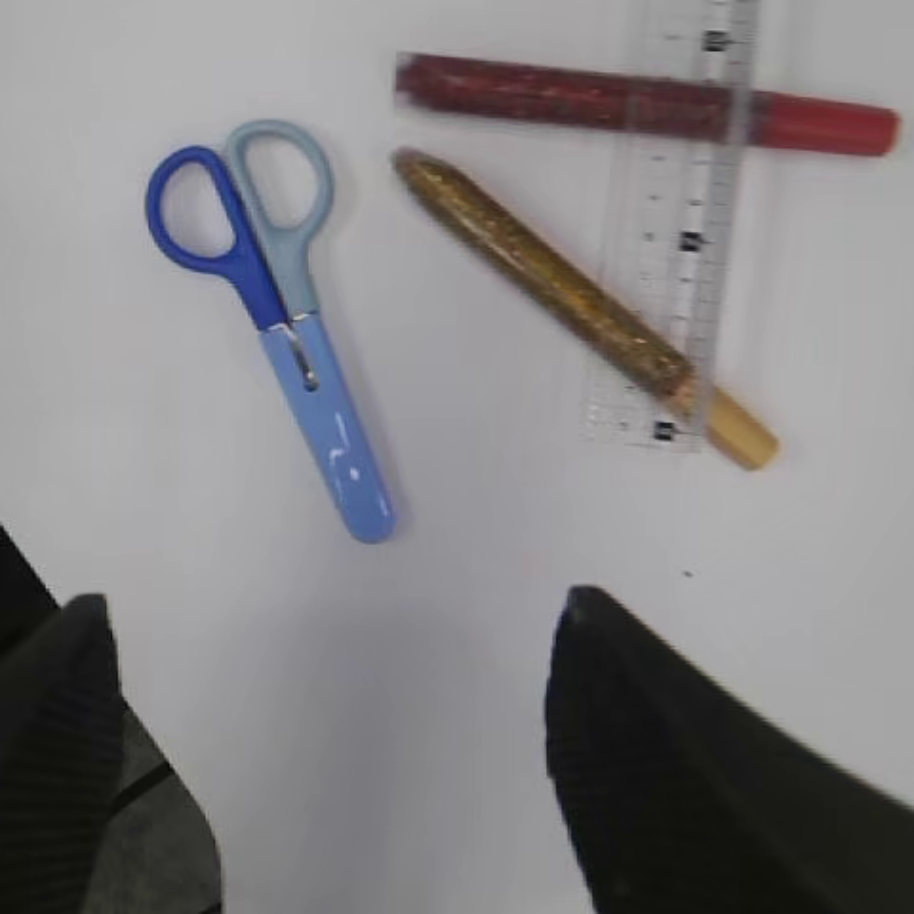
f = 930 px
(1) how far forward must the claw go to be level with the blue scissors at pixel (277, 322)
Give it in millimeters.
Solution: Around 152 mm forward.
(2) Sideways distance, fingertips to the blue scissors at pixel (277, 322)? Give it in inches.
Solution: Something like 0.5 in left.
